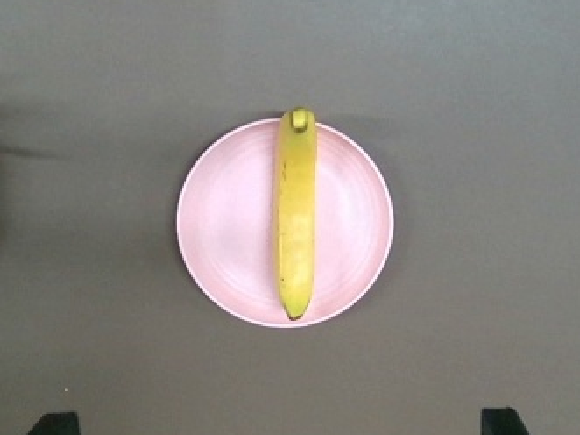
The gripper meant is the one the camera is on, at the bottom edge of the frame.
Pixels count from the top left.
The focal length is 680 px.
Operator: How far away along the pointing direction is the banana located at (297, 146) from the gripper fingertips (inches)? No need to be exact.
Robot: 16 inches
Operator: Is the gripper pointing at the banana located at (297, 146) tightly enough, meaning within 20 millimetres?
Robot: no
